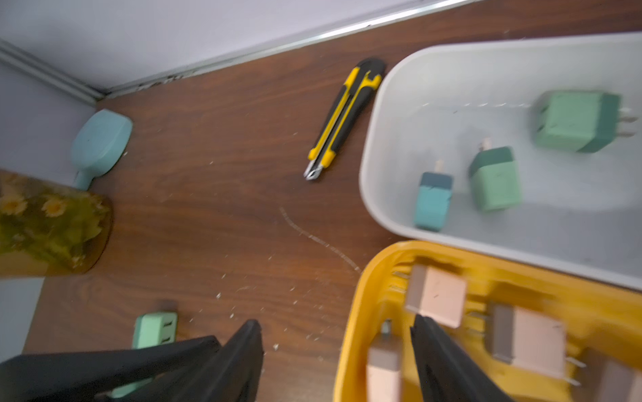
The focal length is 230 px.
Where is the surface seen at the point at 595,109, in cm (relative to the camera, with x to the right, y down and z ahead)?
(22.6, -7.1, 17.9)

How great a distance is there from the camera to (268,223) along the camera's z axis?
1.042ft

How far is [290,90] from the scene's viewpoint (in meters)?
0.372

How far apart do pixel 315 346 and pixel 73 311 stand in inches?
18.82

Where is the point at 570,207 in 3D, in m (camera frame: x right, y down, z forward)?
(0.221, 0.005, 0.193)

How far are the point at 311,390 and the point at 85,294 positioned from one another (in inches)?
18.02

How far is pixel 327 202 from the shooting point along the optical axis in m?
0.291

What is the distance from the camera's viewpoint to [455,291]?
0.614 feet

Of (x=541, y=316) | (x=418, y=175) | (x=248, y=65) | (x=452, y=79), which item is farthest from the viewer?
(x=248, y=65)

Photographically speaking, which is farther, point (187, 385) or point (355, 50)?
point (355, 50)

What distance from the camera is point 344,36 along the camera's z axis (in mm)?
359

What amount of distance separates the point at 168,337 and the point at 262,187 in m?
0.232

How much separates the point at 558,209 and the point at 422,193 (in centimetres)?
12.1

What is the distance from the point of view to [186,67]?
1.524ft

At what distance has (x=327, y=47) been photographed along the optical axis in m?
0.365

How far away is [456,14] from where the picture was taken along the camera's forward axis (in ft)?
0.977

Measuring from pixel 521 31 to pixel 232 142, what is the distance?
414mm

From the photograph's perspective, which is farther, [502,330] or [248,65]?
[248,65]

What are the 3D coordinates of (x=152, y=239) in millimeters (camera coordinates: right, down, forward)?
(-288, 62, 401)

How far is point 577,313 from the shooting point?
17.0cm

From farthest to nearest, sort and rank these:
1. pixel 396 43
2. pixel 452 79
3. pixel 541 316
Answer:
1. pixel 396 43
2. pixel 452 79
3. pixel 541 316

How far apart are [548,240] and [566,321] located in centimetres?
6.1

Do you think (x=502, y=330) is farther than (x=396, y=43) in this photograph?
No
